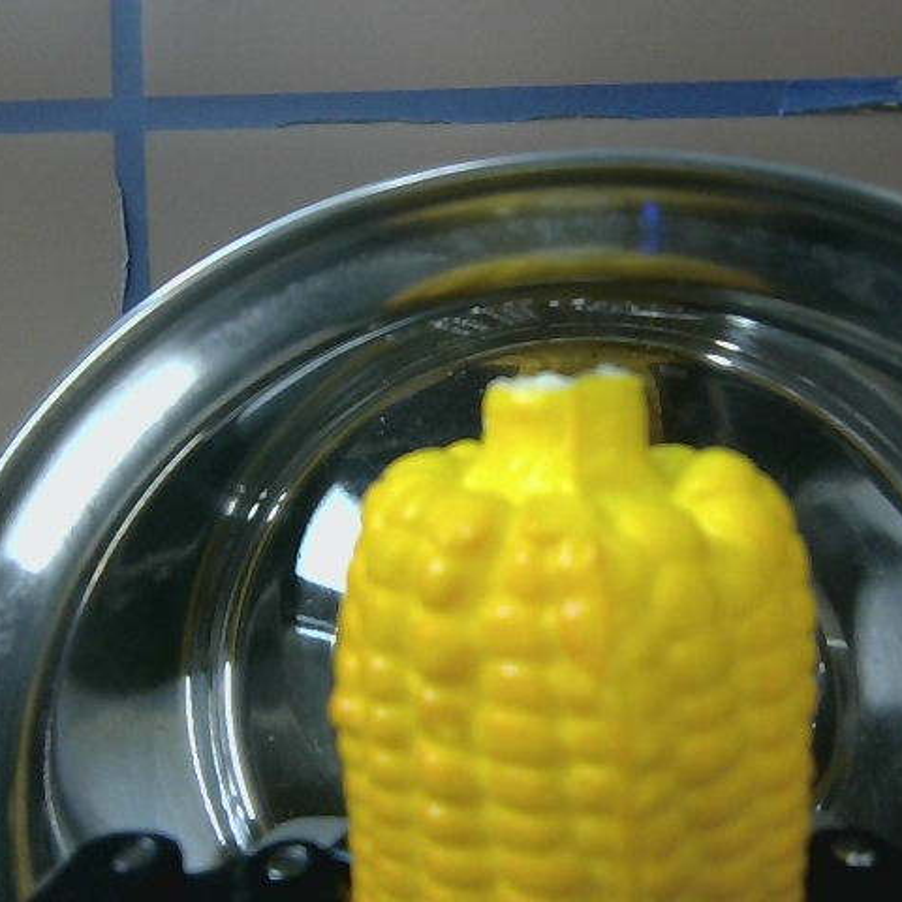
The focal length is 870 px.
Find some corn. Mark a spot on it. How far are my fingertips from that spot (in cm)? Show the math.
Where the fingertips would meet: at (538, 768), depth ≈ 16.0 cm
Corn: at (575, 694), depth ≈ 9.4 cm
Forward = object depth − fingertip depth = 9.4 − 16.0 = -6.6 cm
Right of the fingertips ≈ -0.1 cm
Down from the fingertips ≈ -3.2 cm
Straight-line distance = √(forward² + right² + down²) = √((-6.6)² + (-0.1)² + (-3.2)²) = 7.3 cm
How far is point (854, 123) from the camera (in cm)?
24.0
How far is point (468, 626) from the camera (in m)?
0.097
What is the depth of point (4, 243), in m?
0.275
